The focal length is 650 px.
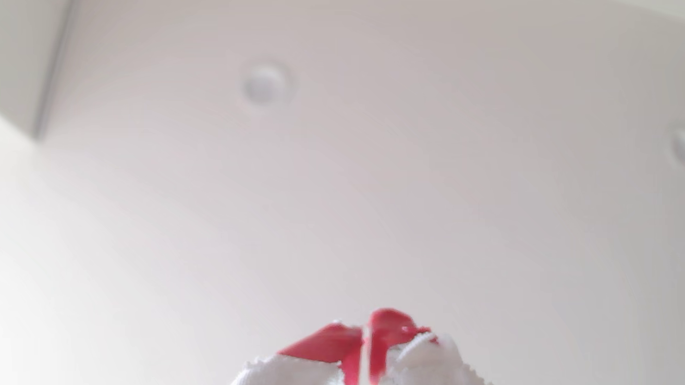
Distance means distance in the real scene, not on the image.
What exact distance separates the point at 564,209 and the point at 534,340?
0.543 ft

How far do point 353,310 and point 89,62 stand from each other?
0.452 meters

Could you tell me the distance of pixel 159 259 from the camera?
0.727m

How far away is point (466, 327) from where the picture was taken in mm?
731

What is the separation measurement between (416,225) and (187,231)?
0.872ft

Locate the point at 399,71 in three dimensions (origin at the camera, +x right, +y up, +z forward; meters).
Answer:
(0.069, 0.147, 0.768)

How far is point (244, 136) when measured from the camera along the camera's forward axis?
750 millimetres

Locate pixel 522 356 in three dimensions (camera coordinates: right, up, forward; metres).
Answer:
(0.218, -0.197, 0.728)

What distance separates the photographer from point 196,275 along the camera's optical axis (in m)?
0.726

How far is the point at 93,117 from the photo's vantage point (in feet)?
2.451

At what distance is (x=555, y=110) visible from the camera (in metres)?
0.772

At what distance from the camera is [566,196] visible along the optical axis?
0.758 meters

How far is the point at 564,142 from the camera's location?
767mm

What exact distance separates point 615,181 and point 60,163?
0.706 m

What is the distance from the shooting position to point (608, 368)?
73.0cm

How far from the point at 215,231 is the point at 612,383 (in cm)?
53.7

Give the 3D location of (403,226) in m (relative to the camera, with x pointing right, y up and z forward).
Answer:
(0.071, -0.040, 0.743)

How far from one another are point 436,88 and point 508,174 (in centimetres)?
13.6
